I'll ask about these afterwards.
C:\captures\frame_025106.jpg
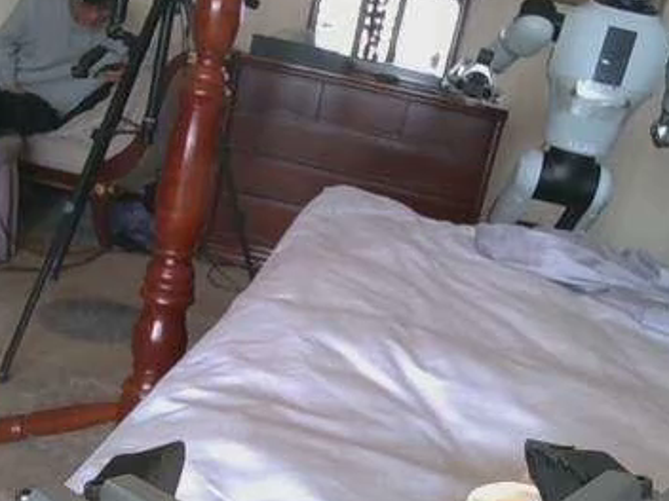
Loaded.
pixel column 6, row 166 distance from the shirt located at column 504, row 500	243 centimetres
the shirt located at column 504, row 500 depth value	48 centimetres
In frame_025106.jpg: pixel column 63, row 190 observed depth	314 centimetres
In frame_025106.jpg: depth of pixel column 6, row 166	254 centimetres
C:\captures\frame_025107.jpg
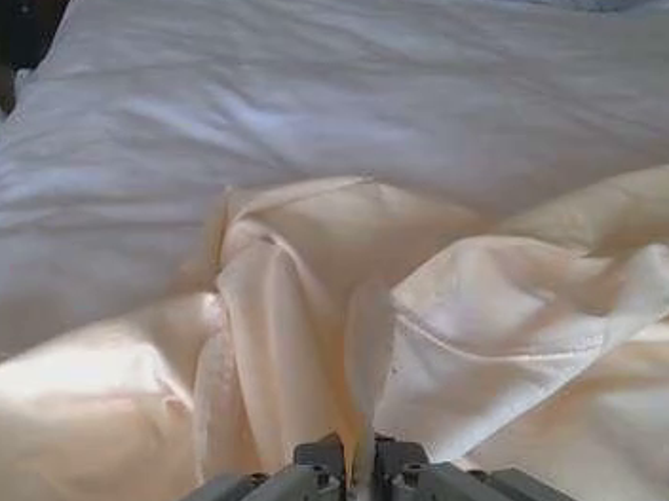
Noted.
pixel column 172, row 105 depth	61 centimetres
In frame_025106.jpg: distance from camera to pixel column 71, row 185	304 centimetres
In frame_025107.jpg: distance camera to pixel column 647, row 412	33 centimetres
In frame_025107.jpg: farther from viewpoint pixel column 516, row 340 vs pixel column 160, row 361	pixel column 516, row 340
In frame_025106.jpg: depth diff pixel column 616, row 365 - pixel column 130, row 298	-164 centimetres
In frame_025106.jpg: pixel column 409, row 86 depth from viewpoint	317 centimetres
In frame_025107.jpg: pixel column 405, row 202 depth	43 centimetres
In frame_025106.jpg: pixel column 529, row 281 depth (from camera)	126 centimetres
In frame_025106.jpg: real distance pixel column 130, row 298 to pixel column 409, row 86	146 centimetres
